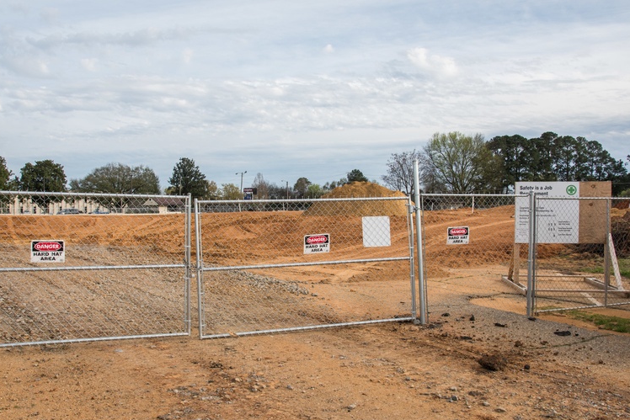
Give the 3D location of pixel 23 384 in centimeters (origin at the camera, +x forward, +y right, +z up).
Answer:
(582, -311, -186)

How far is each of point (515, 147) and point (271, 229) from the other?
145 feet

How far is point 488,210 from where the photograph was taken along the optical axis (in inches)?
1448

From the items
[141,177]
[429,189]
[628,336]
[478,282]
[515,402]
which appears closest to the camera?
[515,402]

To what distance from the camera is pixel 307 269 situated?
18.7 m

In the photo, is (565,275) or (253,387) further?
(565,275)

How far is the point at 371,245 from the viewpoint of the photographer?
8.58 m

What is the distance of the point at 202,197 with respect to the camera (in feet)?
217

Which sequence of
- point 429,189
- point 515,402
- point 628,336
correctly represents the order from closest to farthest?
point 515,402
point 628,336
point 429,189

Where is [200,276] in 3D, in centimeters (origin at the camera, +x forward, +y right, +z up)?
(750, -154, -90)

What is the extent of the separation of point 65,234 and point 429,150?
38.6 m

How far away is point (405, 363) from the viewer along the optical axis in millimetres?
6861

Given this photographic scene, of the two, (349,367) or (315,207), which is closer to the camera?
(349,367)

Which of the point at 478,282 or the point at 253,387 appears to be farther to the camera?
the point at 478,282

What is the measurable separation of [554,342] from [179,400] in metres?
5.44

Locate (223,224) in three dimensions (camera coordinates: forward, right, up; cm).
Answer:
(3509, -573, -91)

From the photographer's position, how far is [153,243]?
26.9 metres

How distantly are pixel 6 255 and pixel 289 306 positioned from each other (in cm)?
1381

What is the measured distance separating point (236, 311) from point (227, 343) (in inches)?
97.2

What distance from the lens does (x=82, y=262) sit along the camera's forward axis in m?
17.9

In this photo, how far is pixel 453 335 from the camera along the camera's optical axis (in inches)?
332

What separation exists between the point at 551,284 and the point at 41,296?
12.1 metres

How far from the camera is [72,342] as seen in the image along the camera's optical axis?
715 cm
